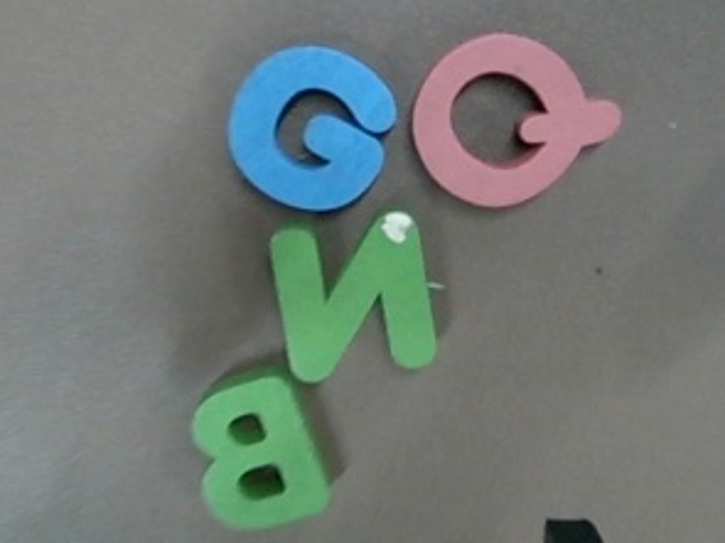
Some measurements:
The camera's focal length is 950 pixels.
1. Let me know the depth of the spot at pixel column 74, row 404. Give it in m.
Roughly 0.205 m.
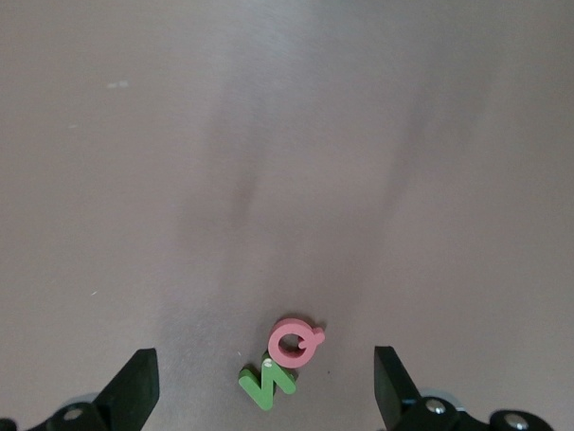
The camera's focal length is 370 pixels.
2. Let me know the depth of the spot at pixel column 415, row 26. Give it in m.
Roughly 0.222 m.
